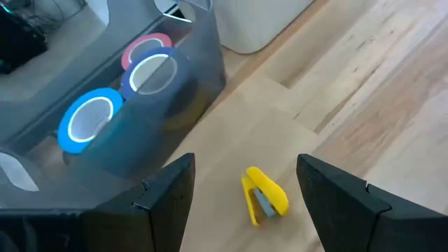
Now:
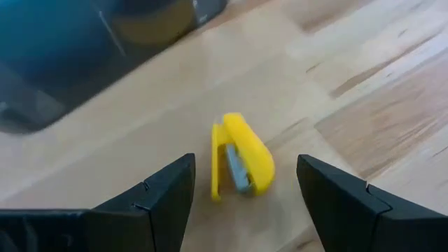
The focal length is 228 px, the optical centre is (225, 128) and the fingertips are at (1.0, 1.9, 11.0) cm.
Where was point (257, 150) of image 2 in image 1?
[272, 187]
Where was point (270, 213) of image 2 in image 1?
[293, 227]
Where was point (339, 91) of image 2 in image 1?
[320, 127]
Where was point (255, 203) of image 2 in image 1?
[282, 223]
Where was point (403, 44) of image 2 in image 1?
[358, 78]
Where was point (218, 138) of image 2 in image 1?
[247, 186]
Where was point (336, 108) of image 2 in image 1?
[320, 141]
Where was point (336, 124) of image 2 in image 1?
[323, 154]
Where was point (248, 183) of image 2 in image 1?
[273, 210]
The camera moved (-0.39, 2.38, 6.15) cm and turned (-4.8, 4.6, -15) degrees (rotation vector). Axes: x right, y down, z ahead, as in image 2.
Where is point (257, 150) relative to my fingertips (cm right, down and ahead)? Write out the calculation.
Match in image 1: (272, 187)
Lens distortion: small
With the camera's turn undone = (272, 187) rotated by (4.8, -4.6, 15) degrees = (239, 174)
Parallax in y = 174 - 150 = 24 px
Pixels from centre = 174 - 128 = 46 px
Depth = (focal length * move down - pixels from centre * move ahead) / parallax = (228 * 2.38 - 46 * 6.15) / 24 = (542.64 - 282.9) / 24 = 259.74 / 24 = 10.8 cm
Right of the camera = (x - centre x) * depth / focal length = (257 - 225) * 10.8 / 228 = 1.5 cm
Down from the camera = (y - centre y) * depth / focal length = (150 - 128) * 10.8 / 228 = 1.0 cm
From the fingertips = (right, down, depth) - fingertips = (1.5, 1.0, 10.8) - (1.0, 1.9, 11.0) = (0.5, -0.9, -0.2) cm
Between the fingers? yes
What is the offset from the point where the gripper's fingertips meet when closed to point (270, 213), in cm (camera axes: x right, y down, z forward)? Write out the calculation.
Match in image 1: (293, 227)
Lens distortion: small
With the camera's turn undone = (293, 227) rotated by (4.8, -4.6, 15) degrees = (248, 215)
Parallax in x = 248 - 270 = -22 px
Pixels from centre = 248 - 225 = 23 px
Depth = (focal length * move right - pixels from centre * move ahead) / parallax = (228 * (-0.39) - 23 * 6.15) / (-22) = (-88.92 - 141.45) / (-22) = -230.37 / (-22) = 10.5 cm
Right of the camera = (x - centre x) * depth / focal length = (270 - 225) * 10.5 / 228 = 2.1 cm
Down from the camera = (y - centre y) * depth / focal length = (213 - 128) * 10.5 / 228 = 3.9 cm
From the fingertips = (right, down, depth) - fingertips = (2.1, 3.9, 10.5) - (1.0, 1.9, 11.0) = (1.1, 2.0, -0.5) cm
Between the fingers? maybe
